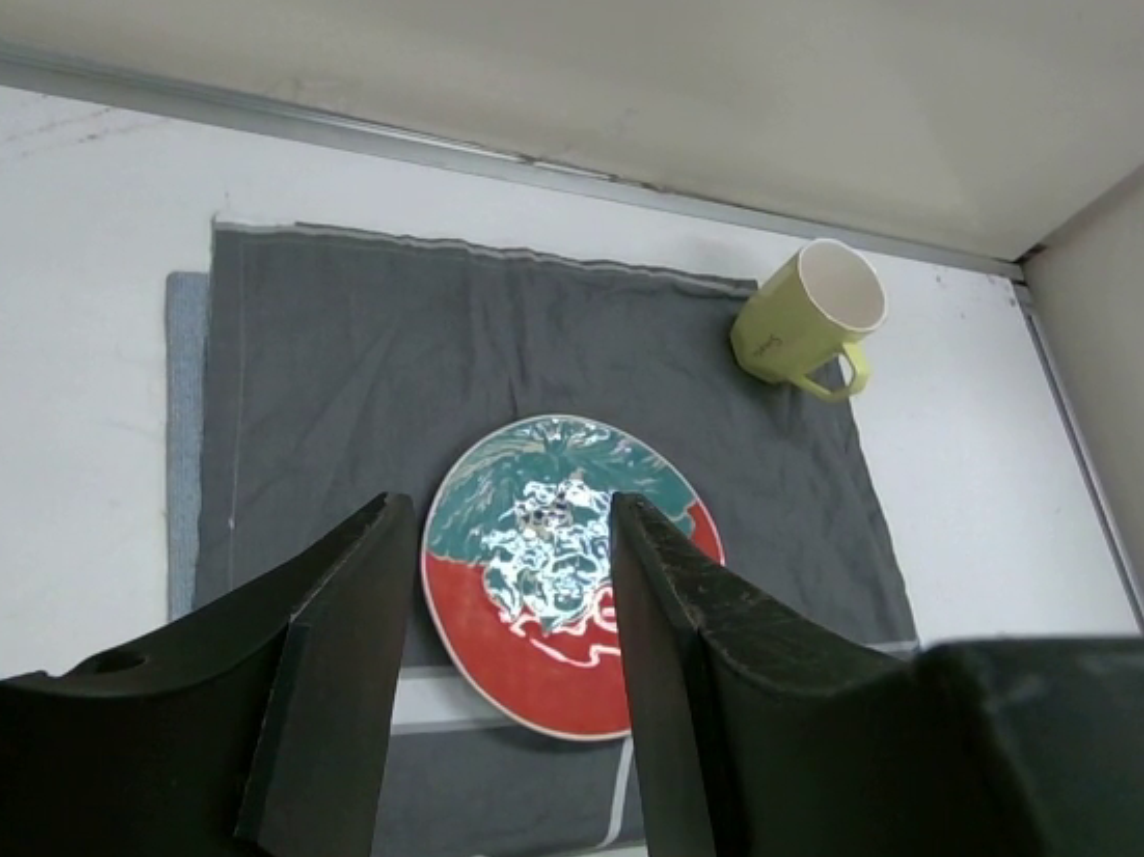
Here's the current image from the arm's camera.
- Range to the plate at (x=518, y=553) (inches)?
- approximately 21.2 in
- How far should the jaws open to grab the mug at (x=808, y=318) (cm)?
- approximately 9.5 cm
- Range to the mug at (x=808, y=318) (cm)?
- approximately 60.4 cm
